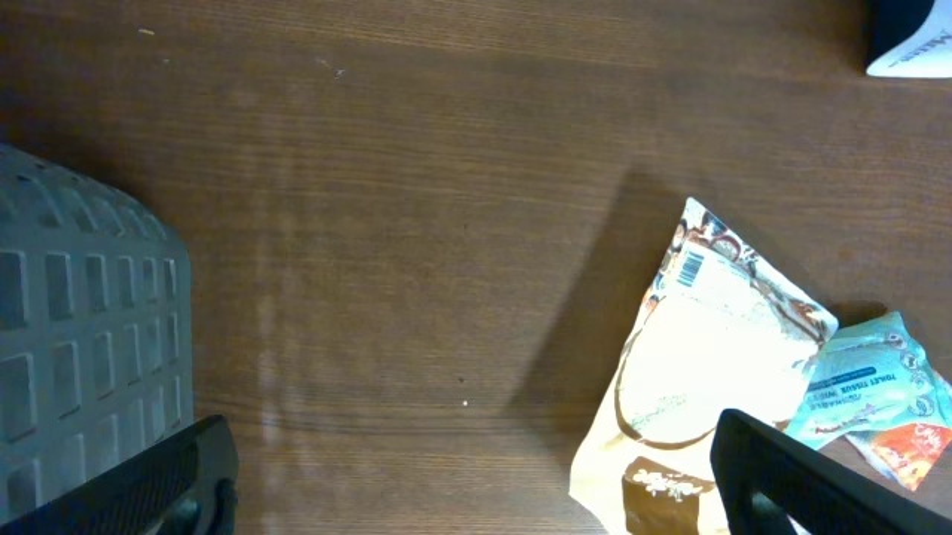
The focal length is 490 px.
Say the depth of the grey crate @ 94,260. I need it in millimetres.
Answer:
214
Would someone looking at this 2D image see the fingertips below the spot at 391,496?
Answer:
no
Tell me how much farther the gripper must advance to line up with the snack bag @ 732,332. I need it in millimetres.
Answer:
195
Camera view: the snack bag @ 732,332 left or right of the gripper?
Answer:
right
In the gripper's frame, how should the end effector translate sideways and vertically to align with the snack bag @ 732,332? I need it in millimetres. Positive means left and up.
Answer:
-167, -104
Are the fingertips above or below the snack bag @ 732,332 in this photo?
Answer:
below
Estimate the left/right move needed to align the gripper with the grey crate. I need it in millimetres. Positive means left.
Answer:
+171
